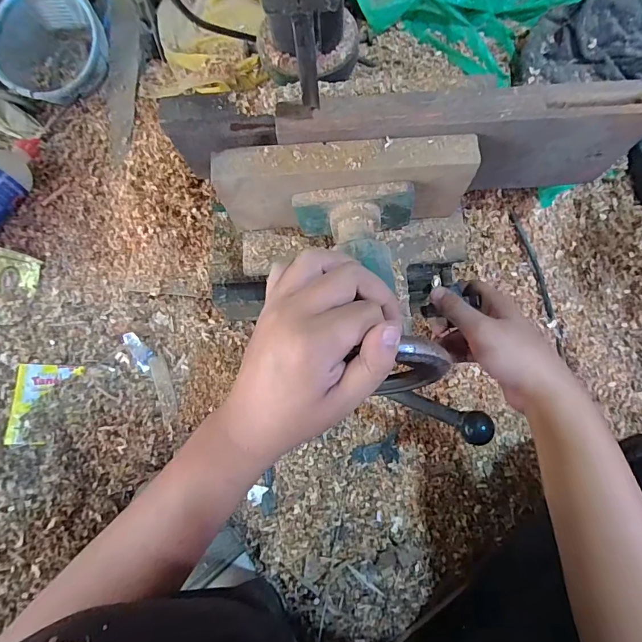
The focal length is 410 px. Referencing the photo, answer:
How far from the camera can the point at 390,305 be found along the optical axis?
0.268 meters

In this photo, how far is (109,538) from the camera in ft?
0.906

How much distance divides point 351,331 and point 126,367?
1.466 ft

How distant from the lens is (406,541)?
49.0cm

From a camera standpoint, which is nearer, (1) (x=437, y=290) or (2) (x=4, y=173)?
(1) (x=437, y=290)

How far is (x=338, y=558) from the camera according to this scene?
0.478 metres

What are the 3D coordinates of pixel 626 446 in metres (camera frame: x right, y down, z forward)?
(0.296, 0.121, 0.387)

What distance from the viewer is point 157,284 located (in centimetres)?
54.0

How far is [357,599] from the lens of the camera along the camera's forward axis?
1.544 feet

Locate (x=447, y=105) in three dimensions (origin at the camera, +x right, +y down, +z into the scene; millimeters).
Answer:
(99, -167, 310)

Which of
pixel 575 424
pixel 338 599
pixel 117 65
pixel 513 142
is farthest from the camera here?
pixel 117 65

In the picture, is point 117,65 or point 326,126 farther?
point 117,65

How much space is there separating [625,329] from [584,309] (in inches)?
2.88

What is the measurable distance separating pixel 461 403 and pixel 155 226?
0.443 meters

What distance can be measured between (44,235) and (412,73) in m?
0.555

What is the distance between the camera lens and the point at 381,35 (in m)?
0.474

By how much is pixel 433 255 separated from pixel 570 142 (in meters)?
0.147

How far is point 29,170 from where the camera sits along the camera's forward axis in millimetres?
633

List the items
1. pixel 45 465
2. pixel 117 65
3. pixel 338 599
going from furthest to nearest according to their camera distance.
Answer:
pixel 117 65
pixel 45 465
pixel 338 599

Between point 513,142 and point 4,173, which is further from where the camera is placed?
point 4,173

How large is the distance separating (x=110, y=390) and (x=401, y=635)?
47.0 centimetres

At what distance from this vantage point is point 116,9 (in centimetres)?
67.7

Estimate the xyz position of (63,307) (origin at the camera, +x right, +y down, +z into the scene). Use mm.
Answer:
(-356, -19, 585)
